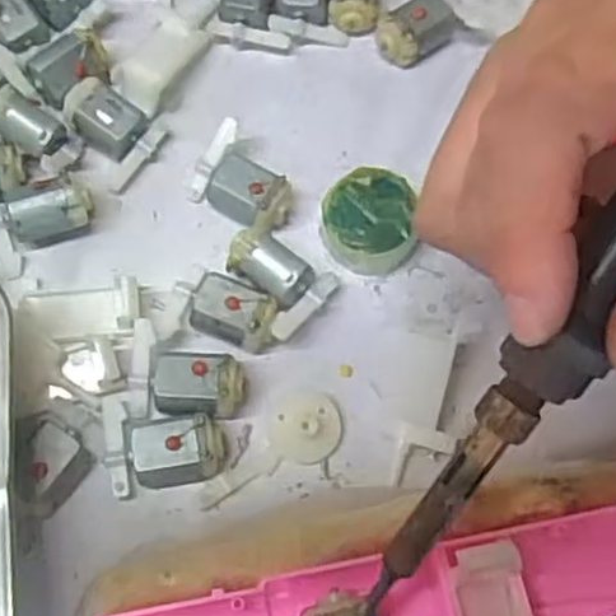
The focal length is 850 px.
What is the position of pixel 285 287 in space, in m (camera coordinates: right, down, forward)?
(-0.007, -0.007, 0.276)

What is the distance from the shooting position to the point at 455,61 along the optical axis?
33.0 cm

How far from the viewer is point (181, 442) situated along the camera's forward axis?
0.254m

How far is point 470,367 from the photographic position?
28.7 cm

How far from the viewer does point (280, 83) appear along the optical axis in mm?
324

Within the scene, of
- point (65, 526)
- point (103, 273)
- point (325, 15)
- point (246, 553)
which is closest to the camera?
point (246, 553)

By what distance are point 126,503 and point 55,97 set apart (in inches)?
5.83

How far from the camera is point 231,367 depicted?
0.861 feet

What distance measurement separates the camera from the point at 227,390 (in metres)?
0.261

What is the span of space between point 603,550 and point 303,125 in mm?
175

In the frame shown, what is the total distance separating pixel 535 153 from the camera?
0.166 m

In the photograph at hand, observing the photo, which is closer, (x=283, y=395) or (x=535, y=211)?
(x=535, y=211)

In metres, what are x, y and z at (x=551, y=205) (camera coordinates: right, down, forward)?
(0.046, -0.020, 0.168)

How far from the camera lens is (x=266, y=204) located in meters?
0.287

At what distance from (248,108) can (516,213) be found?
0.171 m

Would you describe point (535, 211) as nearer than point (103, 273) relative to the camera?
Yes

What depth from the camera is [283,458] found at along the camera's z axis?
269 mm

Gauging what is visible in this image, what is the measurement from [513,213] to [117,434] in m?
0.147

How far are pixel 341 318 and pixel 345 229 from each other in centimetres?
3.0

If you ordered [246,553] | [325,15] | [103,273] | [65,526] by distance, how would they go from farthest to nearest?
[325,15] → [103,273] → [65,526] → [246,553]

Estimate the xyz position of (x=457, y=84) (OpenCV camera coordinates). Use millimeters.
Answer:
(56, -85, 330)

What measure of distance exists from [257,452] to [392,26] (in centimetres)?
16.4
